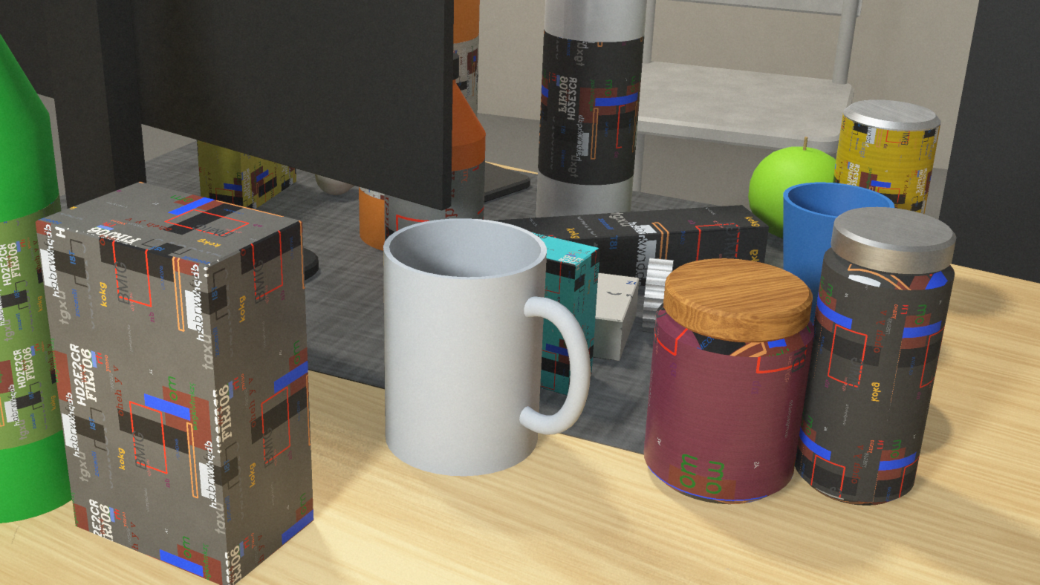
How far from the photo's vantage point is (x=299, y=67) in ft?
2.32

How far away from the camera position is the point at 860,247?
1.885 feet

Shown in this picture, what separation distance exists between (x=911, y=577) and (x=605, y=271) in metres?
0.34

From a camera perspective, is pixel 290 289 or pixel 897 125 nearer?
pixel 290 289

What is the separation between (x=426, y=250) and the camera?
0.66 meters

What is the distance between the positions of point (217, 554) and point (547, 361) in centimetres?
24.2

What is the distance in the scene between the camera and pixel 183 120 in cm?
78.4

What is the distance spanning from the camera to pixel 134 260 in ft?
1.64

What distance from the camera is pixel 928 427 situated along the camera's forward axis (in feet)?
2.30

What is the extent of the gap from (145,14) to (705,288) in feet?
1.33

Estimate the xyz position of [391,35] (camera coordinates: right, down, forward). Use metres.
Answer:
(-0.069, -0.138, 0.661)

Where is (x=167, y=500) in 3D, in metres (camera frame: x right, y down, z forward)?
(-0.156, 0.092, 0.544)

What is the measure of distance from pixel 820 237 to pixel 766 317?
0.21 m

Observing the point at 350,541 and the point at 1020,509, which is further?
the point at 1020,509

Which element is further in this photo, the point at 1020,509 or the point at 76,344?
the point at 1020,509

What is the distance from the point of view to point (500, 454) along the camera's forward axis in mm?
637

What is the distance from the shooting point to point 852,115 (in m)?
0.85

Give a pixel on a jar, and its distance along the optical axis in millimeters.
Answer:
[874, 353], 586 millimeters
